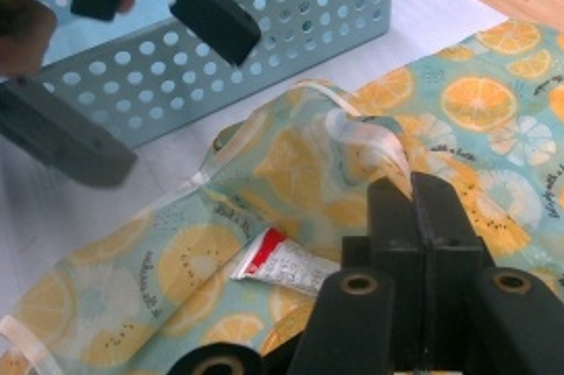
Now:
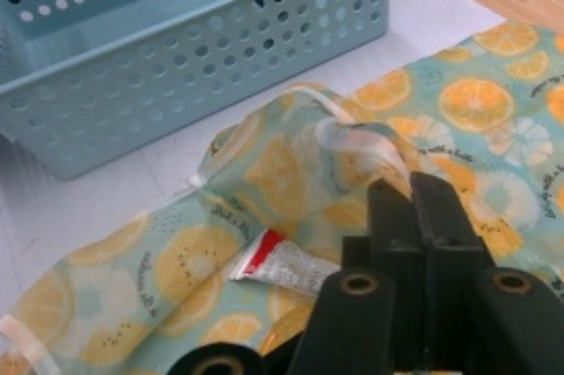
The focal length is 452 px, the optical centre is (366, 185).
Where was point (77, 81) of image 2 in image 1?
[78, 79]
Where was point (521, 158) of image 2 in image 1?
[524, 157]
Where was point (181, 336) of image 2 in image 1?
[182, 336]
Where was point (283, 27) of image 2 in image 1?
[284, 25]
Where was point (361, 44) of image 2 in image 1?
[363, 42]
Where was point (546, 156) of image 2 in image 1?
[549, 155]
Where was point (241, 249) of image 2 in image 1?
[242, 249]
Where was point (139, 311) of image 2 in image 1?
[142, 312]
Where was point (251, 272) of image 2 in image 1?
[253, 272]
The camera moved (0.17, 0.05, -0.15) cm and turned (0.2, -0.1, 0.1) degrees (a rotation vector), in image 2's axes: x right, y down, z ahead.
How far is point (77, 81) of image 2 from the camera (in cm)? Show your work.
Match in image 1: (78, 79)
Lens distortion: small
With the camera's turn undone = (78, 79) rotated by (-0.2, 0.1, -0.1) degrees = (79, 81)
Shift in x = 79 - 77 = 2 px, too small to triangulate
Estimated depth ~ 25.6 cm
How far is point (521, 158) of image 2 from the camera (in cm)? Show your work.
Match in image 1: (524, 157)
Lens distortion: small
With the camera's turn undone = (524, 157) rotated by (-0.2, 0.1, -0.1) degrees = (525, 158)
Shift in x = 525 - 521 = 4 px, too small to triangulate
Estimated depth ~ 28.3 cm
